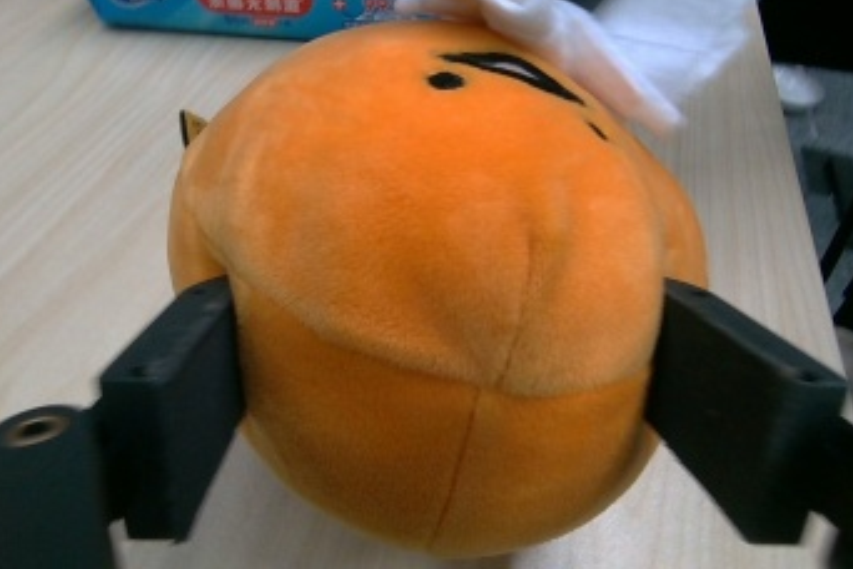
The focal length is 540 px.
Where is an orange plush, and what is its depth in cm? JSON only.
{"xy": [445, 225], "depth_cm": 7.1}
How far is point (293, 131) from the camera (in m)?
0.08
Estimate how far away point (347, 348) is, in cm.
7.3
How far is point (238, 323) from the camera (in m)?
0.08
